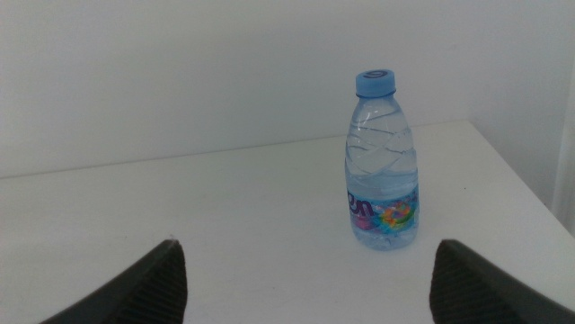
Am I, at my fingertips, closer than 4 inches to the bottle?
a. No
b. Yes
Answer:
a
